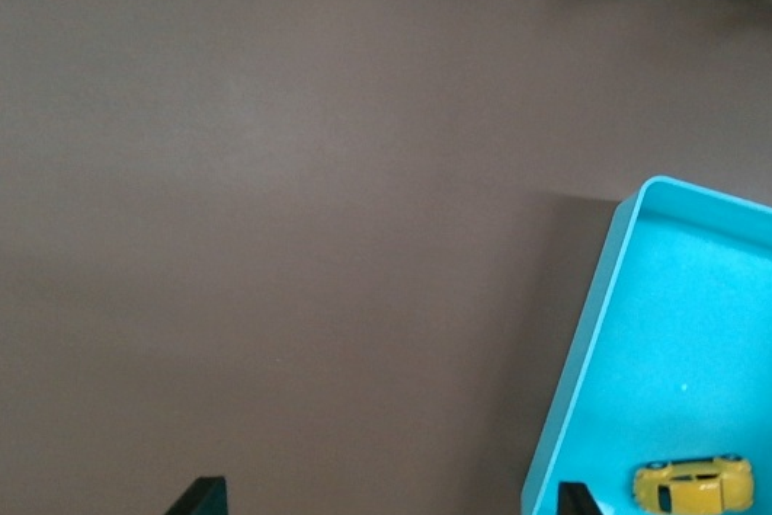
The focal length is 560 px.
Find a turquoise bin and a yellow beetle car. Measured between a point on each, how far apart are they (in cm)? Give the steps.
Turquoise bin: at (736, 330), depth ≈ 51.7 cm
Yellow beetle car: at (713, 486), depth ≈ 48.9 cm
Offset in the image plane ≈ 13.9 cm
Depth offset = 51.7 - 48.9 = 2.8 cm
Total distance = √(offset in the image plane² + depth offset²) = √(13.9² + 2.8²) = 14.2 cm
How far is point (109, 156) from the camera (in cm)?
54.5
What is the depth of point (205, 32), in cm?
53.1
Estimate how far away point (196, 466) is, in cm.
55.9
